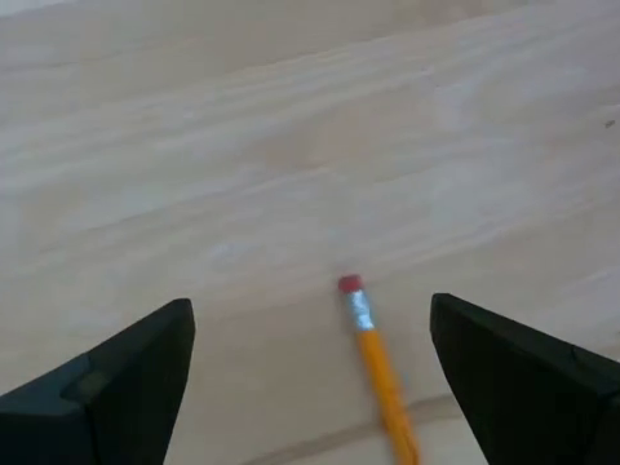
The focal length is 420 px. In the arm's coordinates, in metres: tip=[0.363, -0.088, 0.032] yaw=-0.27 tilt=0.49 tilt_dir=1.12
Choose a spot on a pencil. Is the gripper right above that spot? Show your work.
Pencil: at (377, 364)
Going straight down, the gripper lands at: (287, 305)
Offset right in the picture ≈ 0.032 m
Offset up in the picture ≈ -0.022 m
Picture right, in the arm's axes = (cos(yaw), sin(yaw)) = (cos(-0.27), sin(-0.27)) = (0.964, -0.267)
Picture up, in the arm's axes = (-sin(yaw), cos(yaw)) = (0.267, 0.964)
Move = offset right × picture right + offset up × picture up = 0.032 × (0.964, -0.267) + (-0.022) × (0.267, 0.964) = (0.025, -0.030) m
New position = tip + move = (0.363, -0.088) + (0.025, -0.030) = (0.388, -0.118) m
Length of the move = √(0.025² + (-0.030)²) = 0.039 m
Lined up (within 0.02 m)? 0.039 ≥ 0.02, so no
